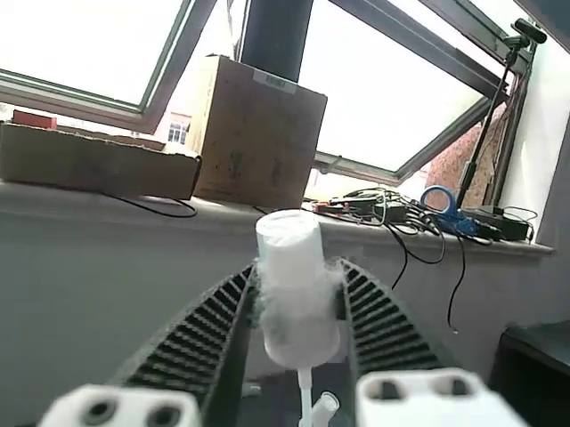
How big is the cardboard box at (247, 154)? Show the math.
Real span ~ 18.1 cm
Edges: (237, 202), (266, 73)
Apparent span = sqrt((266 - 237)**2 + (202 - 73)**2) = 132 px
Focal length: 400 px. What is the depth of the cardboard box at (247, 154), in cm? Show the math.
Depth = focal length * real span / apparent span = 400 * 18.1 / 132 = 54.8 cm
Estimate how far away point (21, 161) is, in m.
0.370
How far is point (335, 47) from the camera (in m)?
0.961
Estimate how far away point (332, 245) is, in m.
0.662
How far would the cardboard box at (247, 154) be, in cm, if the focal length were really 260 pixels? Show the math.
Depth = focal length * real span / apparent span = 260 * 18.1 / 132 = 35.7 cm
